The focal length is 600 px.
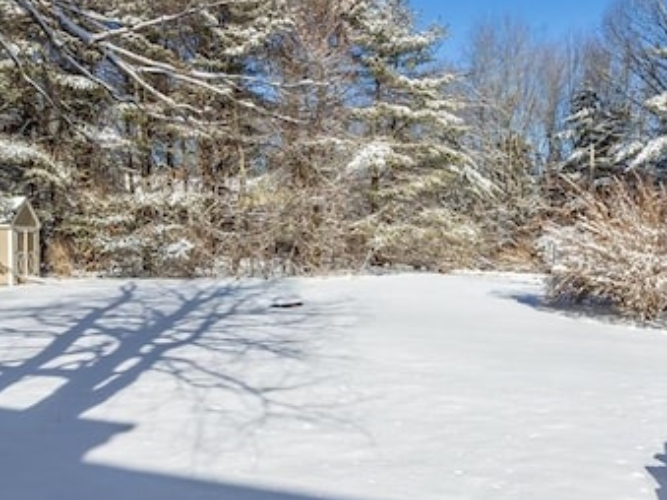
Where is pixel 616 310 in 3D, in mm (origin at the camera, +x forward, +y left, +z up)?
(7885, -3935, -833)

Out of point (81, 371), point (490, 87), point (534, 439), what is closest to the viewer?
point (534, 439)

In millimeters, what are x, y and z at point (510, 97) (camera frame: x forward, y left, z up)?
(20881, -6375, 5447)

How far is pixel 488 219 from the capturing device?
19.2 meters

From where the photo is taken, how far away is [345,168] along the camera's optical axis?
50.9 ft

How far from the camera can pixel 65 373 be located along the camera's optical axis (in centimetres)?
468

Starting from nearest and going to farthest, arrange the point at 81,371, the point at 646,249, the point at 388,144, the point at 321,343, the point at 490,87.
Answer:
the point at 81,371
the point at 321,343
the point at 646,249
the point at 388,144
the point at 490,87

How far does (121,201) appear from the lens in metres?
16.0

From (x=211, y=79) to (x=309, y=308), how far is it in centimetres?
605

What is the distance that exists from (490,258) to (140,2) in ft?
39.6

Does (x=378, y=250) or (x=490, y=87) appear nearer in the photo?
(x=378, y=250)

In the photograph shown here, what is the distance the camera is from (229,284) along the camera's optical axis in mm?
12201

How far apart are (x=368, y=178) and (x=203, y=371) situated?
41.0ft

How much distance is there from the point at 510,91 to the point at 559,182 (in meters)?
4.81

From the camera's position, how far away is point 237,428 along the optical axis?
345 centimetres

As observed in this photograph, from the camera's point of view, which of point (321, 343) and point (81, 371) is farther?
point (321, 343)

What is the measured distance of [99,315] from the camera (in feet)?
24.7

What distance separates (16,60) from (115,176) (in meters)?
15.8

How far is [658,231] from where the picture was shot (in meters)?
7.12

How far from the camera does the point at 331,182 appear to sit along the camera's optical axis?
15384 mm

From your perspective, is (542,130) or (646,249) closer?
(646,249)

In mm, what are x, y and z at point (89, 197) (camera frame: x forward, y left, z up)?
(16462, 6196, 1339)

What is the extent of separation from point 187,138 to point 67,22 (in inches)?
567
